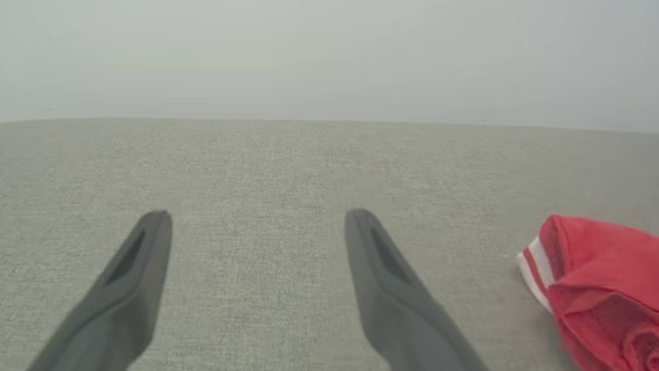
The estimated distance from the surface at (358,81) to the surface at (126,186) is 37.9 cm.
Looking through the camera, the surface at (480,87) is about 62.6 cm away.
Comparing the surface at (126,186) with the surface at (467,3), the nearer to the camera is the surface at (126,186).
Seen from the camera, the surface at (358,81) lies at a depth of 61.2 cm.
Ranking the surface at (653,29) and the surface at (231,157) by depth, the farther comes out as the surface at (653,29).
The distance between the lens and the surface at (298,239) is 27.9 cm.
